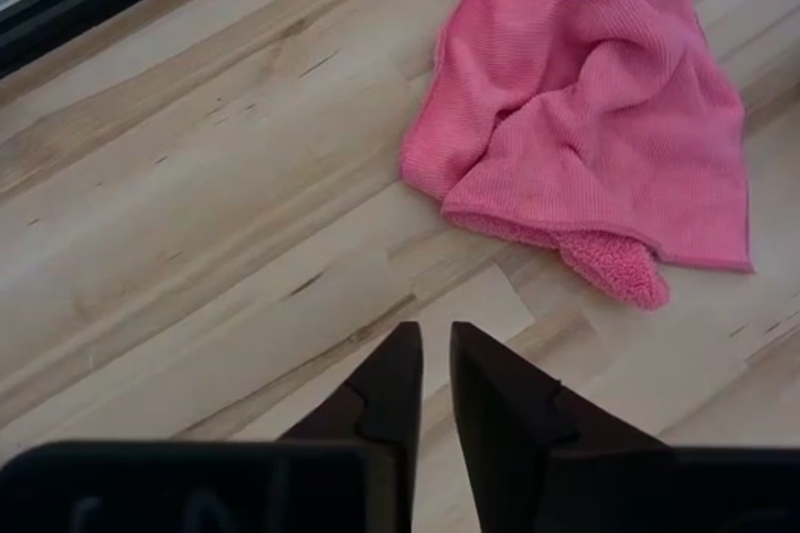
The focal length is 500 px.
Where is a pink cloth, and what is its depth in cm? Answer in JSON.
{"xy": [572, 151], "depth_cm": 26.8}
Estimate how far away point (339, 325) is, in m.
0.28
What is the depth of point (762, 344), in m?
0.29
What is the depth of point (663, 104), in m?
0.29
